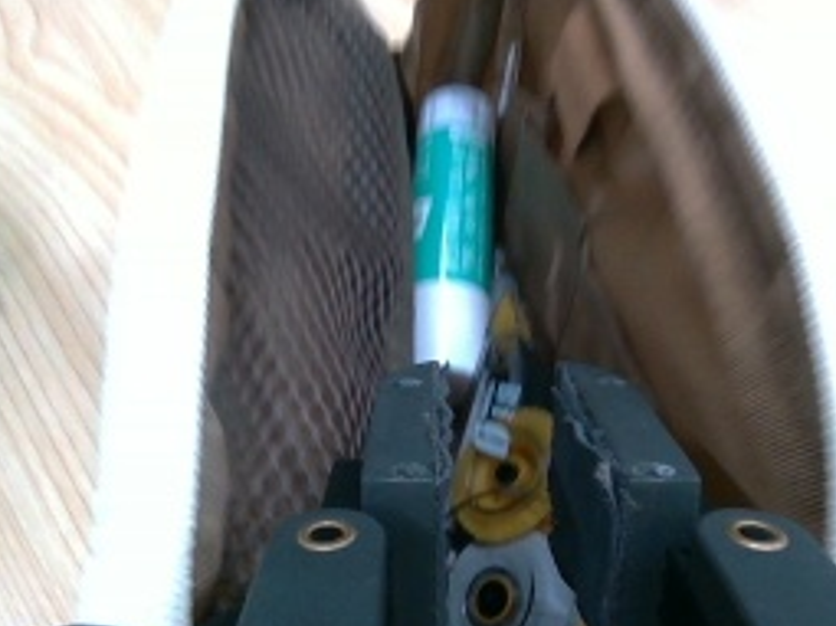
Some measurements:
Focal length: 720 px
the green-and-white tube at x=454, y=217 breadth (metres)	0.020
sensor-to-green-and-white tube at x=454, y=217 distance (metres)	0.183
